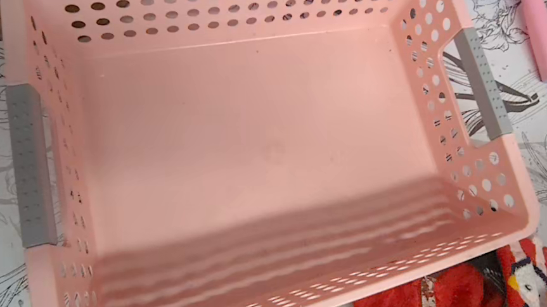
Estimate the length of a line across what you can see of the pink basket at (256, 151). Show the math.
Real span ≈ 29.4 cm
Opposite edges: (16, 184), (506, 118)
Span in pixels = √((506 − 16)² + (184 − 118)²) = 494 px
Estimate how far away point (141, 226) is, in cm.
29.1
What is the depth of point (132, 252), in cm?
28.5
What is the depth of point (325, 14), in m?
0.352
